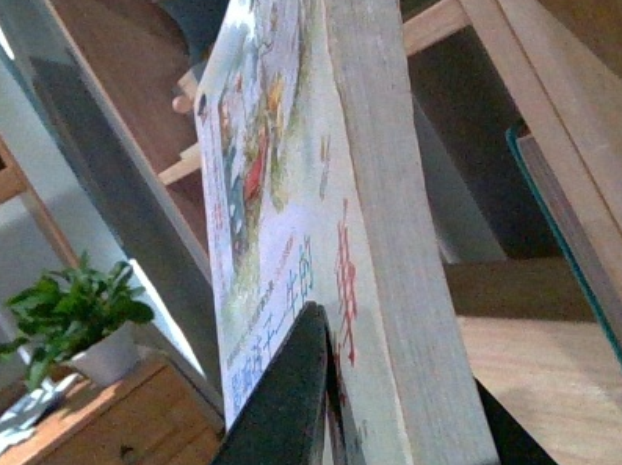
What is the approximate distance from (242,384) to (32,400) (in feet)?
5.701

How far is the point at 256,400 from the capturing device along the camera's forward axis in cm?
7.7

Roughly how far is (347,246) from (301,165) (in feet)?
0.107

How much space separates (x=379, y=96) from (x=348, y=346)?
33 mm

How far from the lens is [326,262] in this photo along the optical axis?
9.4cm

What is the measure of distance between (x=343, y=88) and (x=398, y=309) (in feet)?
0.092

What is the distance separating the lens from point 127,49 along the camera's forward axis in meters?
0.787

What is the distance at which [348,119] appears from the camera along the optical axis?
7.6 cm

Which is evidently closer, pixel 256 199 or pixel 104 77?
pixel 256 199

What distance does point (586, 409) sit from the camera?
1.656 feet

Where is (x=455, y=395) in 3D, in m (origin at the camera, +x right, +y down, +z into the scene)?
(0.016, 0.018, 0.070)

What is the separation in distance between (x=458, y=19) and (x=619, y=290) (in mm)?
160

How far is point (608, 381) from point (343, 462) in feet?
1.629

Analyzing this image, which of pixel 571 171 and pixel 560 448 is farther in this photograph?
pixel 560 448

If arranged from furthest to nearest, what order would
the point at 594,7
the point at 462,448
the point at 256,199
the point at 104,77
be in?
1. the point at 104,77
2. the point at 594,7
3. the point at 256,199
4. the point at 462,448

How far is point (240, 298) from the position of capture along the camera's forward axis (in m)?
0.165

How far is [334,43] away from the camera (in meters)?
0.079

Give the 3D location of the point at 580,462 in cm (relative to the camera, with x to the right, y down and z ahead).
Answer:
(19.2, 16.4, 46.0)

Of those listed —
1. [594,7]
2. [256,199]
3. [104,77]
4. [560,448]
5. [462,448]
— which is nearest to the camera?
[462,448]

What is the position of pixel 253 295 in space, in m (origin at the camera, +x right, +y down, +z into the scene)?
(-0.014, 0.015, 0.152)

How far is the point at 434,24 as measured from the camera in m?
0.316

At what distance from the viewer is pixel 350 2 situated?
3.17 inches

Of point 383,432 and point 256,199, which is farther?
point 256,199
